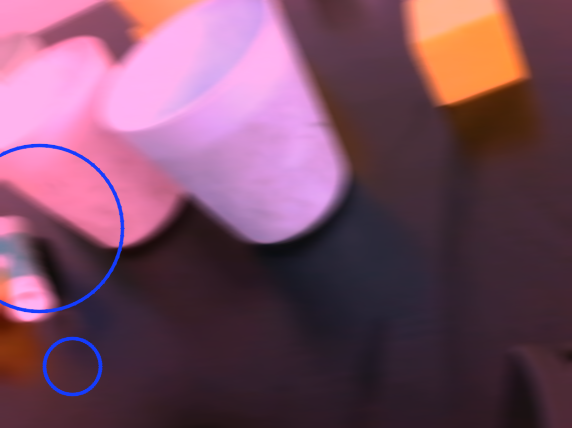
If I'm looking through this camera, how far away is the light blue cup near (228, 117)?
8.1 inches
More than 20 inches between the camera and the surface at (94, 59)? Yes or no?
No
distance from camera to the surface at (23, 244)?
13.3 inches
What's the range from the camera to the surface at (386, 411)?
7.5 inches
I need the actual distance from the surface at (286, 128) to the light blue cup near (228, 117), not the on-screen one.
0.9 inches
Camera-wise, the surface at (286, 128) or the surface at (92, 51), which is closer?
The surface at (286, 128)
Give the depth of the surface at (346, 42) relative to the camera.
12.7 inches
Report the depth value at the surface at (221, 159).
8.5 inches
